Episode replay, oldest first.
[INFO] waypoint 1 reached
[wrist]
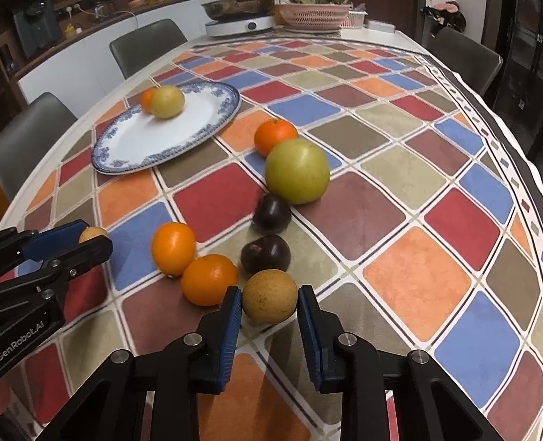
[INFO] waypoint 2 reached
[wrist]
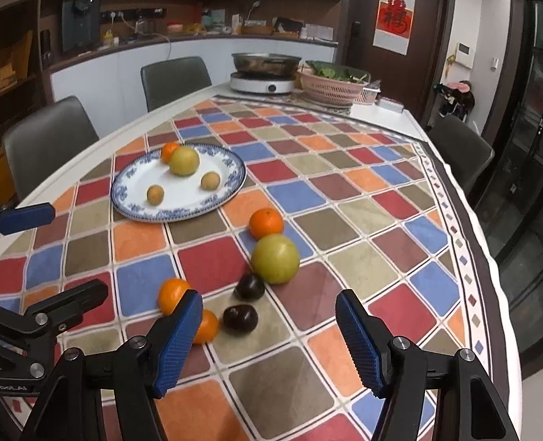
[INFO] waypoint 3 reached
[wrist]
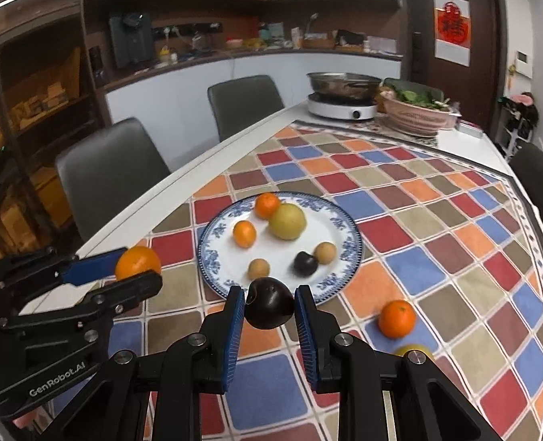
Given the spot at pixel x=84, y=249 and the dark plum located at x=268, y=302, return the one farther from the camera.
The spot at pixel x=84, y=249.

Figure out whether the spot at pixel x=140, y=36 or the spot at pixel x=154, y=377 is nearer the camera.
The spot at pixel x=154, y=377.

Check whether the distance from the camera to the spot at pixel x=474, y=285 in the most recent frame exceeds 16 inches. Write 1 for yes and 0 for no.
0

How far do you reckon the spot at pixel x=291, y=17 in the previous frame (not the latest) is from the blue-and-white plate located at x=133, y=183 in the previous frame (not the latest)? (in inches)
85.2 inches.

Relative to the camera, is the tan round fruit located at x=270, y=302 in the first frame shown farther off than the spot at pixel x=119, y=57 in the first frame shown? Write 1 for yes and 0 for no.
0

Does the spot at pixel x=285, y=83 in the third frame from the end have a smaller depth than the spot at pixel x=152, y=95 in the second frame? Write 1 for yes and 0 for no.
1

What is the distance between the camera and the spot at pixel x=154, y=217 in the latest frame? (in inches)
16.1 inches.

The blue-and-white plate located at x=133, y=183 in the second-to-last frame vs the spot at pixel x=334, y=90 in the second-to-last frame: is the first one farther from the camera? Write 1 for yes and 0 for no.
0

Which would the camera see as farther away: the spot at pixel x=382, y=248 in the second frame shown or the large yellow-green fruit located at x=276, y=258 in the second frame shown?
The spot at pixel x=382, y=248 in the second frame shown.

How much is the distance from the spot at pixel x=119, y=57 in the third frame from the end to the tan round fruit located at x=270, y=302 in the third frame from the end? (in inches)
39.3 inches.

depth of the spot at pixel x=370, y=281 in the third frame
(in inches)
10.8 inches.

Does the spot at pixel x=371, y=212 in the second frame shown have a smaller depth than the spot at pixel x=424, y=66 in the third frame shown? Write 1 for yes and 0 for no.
1

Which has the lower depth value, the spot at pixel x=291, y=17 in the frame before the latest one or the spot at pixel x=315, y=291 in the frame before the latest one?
The spot at pixel x=315, y=291 in the frame before the latest one.

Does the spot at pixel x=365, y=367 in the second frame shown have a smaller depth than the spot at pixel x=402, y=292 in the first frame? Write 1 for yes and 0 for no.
1

